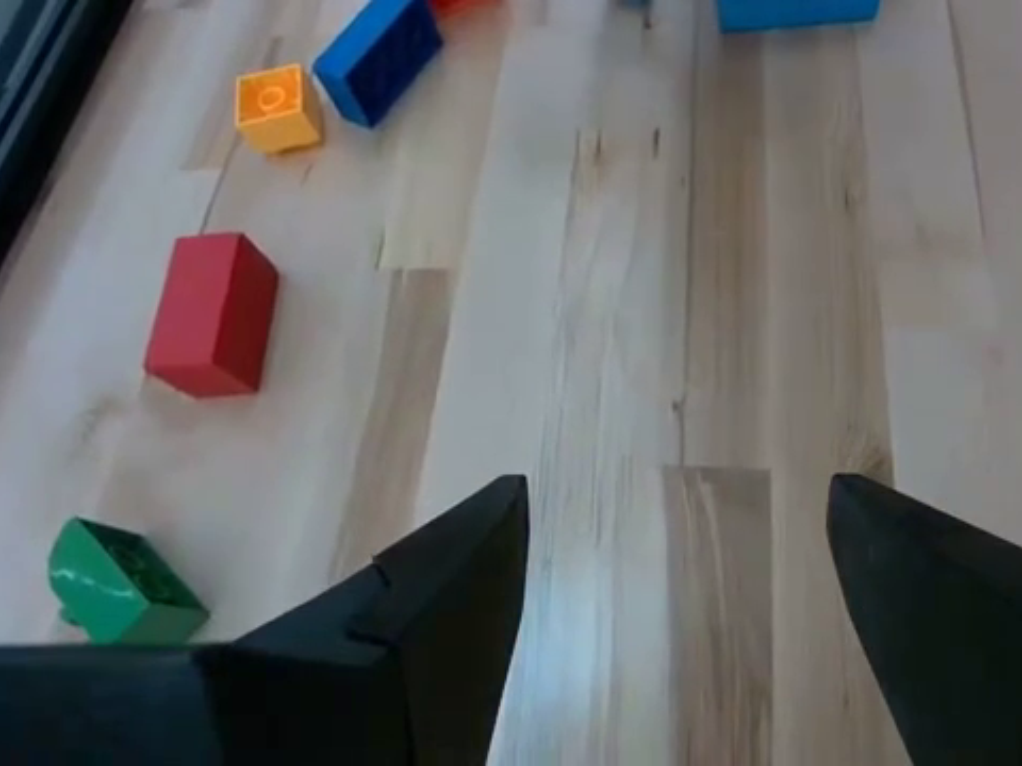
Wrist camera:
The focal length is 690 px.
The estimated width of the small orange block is 3.7 cm.
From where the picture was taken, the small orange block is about 32.3 cm away.
